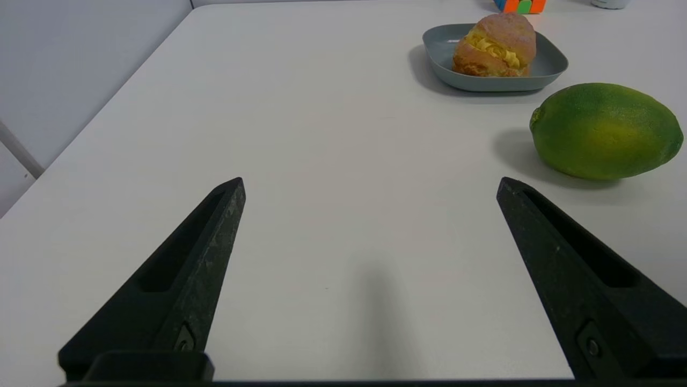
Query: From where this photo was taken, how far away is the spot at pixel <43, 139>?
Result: The spot at pixel <43, 139> sits 27.3 centimeters from the camera.
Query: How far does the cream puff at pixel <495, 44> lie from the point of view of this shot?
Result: Relative to the camera, the cream puff at pixel <495, 44> sits at a depth of 30.6 centimeters.
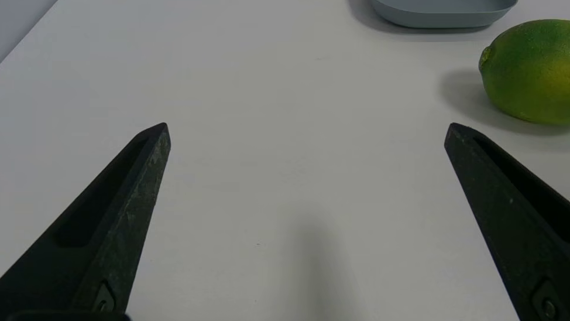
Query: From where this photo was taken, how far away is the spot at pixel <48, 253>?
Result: The spot at pixel <48, 253> sits 7.1 centimeters from the camera.
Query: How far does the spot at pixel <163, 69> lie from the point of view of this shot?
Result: Relative to the camera, the spot at pixel <163, 69> sits at a depth of 30.2 centimeters.
